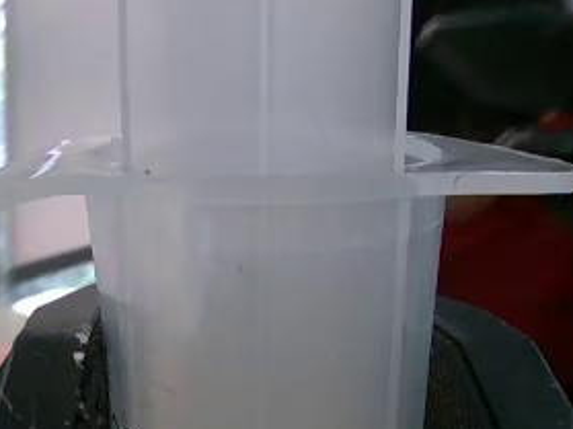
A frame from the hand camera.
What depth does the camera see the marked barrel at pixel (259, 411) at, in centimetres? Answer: 8 centimetres
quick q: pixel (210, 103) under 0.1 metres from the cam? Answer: Yep
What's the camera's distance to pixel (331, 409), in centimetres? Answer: 8 centimetres
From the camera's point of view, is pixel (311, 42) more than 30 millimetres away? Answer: Yep
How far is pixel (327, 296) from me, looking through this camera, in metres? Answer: 0.07 metres
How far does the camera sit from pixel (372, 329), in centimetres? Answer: 8 centimetres
